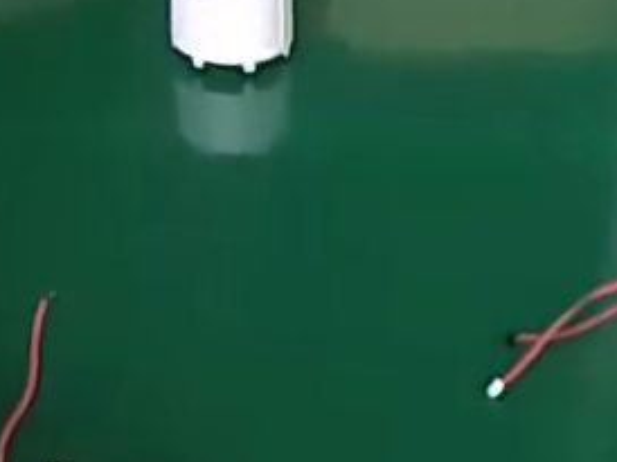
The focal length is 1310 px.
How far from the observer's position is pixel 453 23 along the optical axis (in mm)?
782

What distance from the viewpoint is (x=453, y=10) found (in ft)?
2.548

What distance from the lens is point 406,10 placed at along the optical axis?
2.542 feet

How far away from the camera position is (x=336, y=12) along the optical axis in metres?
0.777

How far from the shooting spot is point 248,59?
0.573 metres

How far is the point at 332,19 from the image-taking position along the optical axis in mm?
778
